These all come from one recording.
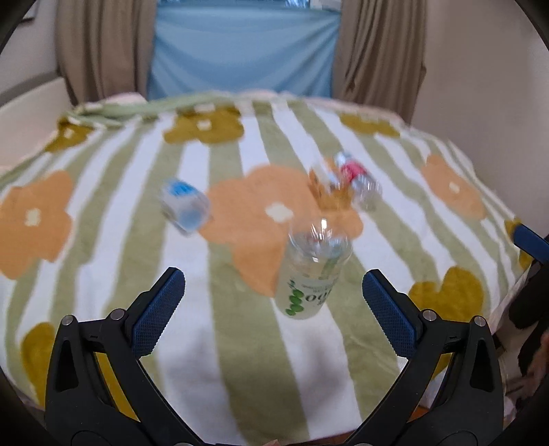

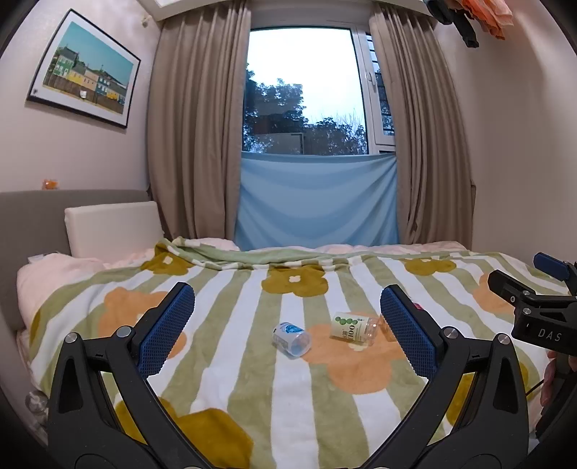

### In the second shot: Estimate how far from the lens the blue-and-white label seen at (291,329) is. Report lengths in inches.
Somewhere near 16.0 in.

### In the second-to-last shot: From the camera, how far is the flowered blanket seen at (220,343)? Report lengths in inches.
I'd estimate 7.1 in.

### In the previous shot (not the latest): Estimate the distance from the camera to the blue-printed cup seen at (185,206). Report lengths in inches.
Roughly 10.8 in from the viewpoint.

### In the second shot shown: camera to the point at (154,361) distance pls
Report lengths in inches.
Somewhere near 2.4 in.

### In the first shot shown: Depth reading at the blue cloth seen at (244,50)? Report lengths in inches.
It's roughly 33.5 in from the lens.

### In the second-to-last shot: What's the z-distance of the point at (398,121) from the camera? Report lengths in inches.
That's 37.7 in.

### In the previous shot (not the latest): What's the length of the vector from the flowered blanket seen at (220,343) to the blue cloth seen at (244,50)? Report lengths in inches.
Roughly 46.4 in.

